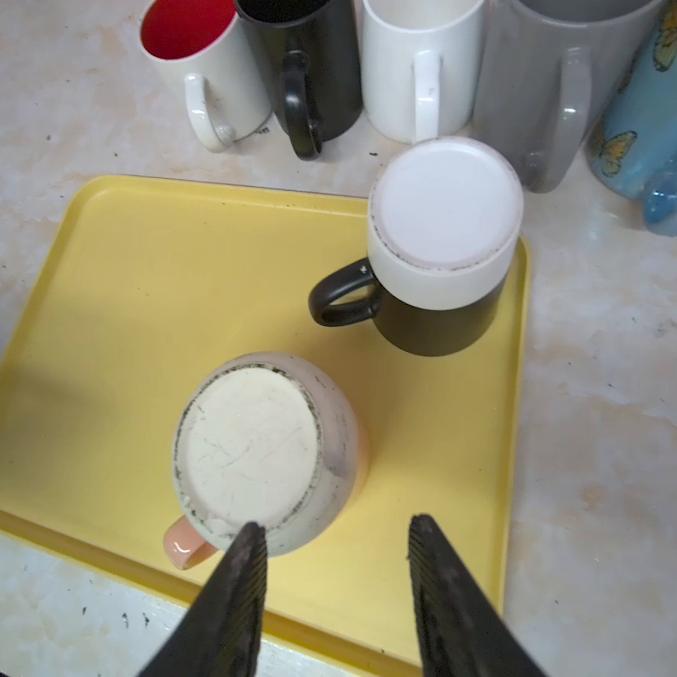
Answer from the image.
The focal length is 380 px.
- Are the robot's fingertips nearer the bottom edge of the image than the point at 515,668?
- No
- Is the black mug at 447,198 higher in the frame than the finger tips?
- Yes
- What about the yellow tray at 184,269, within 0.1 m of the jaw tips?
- No
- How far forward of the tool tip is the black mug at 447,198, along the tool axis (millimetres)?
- About 114 mm
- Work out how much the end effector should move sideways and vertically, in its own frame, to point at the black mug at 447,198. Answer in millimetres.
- 53 mm right; 57 mm up
